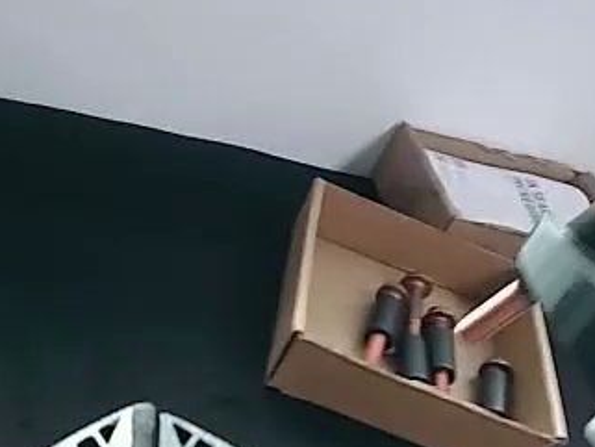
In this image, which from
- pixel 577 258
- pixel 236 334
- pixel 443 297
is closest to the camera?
pixel 577 258

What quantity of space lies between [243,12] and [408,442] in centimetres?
27.2

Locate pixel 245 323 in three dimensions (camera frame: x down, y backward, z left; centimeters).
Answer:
(5.5, -45.8, 2.8)

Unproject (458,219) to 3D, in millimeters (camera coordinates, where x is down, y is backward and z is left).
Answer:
(-2, -554, -102)

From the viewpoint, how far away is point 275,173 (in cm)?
59.5

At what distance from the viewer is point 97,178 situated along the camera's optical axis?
1.622ft

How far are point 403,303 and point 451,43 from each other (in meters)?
0.176

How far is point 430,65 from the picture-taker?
1.915 ft

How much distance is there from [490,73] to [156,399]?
34.3 cm

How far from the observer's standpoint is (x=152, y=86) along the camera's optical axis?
1.777 ft

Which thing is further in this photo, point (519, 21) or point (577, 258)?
point (519, 21)

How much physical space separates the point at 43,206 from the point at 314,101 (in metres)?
0.209

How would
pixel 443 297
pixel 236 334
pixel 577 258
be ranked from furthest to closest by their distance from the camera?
pixel 443 297
pixel 236 334
pixel 577 258

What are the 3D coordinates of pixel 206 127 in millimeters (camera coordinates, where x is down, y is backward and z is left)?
(-65, -572, 61)

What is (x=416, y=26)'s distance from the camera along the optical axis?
562 millimetres

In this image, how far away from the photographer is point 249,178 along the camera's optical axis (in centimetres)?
57.2

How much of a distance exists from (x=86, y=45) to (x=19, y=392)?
9.52 inches

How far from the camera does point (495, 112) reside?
623mm

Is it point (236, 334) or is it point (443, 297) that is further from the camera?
point (443, 297)

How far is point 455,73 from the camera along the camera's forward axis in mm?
593

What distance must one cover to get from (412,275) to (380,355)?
0.294ft

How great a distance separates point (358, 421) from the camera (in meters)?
0.440

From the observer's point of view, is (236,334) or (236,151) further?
(236,151)
